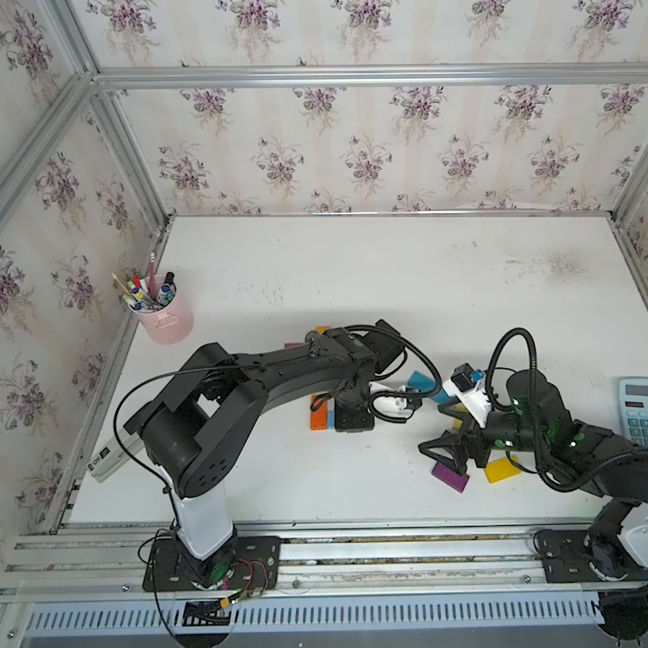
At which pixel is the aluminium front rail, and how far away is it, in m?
(314, 557), 0.764 m
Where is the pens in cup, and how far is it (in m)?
(152, 292), 0.970 m
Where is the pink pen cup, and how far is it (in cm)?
(172, 323), 94.9 cm
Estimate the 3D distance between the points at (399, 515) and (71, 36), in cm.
102.2
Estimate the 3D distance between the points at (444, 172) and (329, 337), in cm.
66.8
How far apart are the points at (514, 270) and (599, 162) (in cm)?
34.2
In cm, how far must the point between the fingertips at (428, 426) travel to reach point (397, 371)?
11.1
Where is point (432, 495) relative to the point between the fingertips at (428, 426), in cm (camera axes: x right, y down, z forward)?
0.8, 12.1, 1.5
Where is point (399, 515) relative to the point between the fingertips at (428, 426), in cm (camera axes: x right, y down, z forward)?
-4.8, 14.2, -1.0
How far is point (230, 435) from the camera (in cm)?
46.5
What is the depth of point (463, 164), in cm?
119.7
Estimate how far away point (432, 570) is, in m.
0.745
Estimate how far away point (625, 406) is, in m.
0.894
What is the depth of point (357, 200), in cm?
125.0
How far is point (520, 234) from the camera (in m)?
1.245
